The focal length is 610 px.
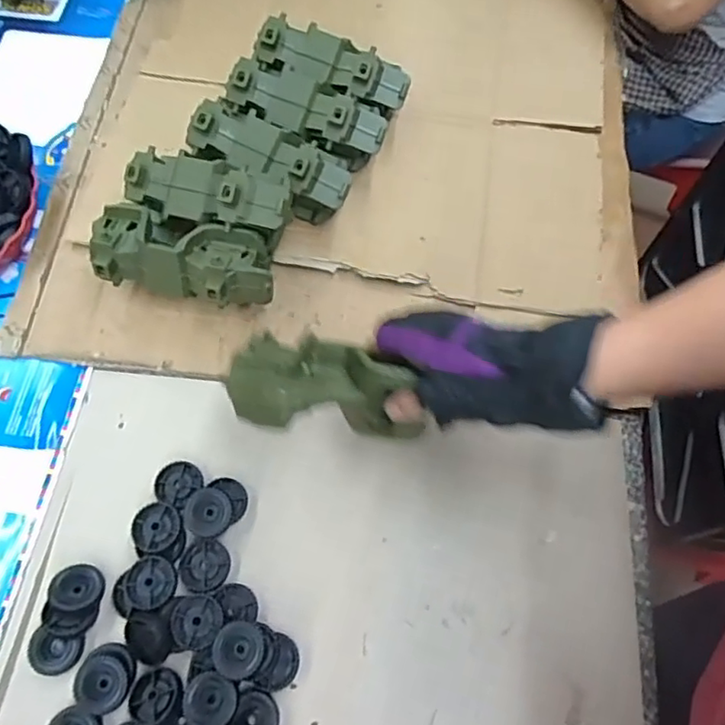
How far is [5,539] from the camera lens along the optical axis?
566 mm

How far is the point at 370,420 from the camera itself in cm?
53.2

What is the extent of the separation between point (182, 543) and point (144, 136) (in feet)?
1.628

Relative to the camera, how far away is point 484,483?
0.597 meters

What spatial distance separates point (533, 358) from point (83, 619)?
1.424 ft

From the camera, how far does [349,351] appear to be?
525mm

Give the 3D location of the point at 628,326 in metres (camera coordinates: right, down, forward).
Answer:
(0.177, -0.024, 0.406)

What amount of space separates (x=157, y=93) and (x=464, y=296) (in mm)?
473

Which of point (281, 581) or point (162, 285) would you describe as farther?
point (162, 285)

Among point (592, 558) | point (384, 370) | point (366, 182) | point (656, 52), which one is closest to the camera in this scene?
point (384, 370)

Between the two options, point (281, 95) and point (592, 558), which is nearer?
point (592, 558)

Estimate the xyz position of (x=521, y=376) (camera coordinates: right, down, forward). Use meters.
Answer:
(0.111, 0.010, 0.427)

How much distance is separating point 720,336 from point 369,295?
360 mm

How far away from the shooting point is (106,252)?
1.966 feet

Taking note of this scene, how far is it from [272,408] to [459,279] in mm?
274

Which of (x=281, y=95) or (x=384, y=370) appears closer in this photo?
(x=384, y=370)

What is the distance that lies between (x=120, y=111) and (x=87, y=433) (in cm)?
41.5

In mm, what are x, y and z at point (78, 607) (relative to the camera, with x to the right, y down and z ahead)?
(-242, 209, 521)

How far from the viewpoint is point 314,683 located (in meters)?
0.520

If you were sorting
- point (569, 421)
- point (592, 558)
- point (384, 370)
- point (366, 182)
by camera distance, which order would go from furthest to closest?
point (366, 182) > point (592, 558) > point (384, 370) > point (569, 421)

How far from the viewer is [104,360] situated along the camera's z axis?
0.633 m

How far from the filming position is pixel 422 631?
1.769 feet

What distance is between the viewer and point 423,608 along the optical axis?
0.545 metres
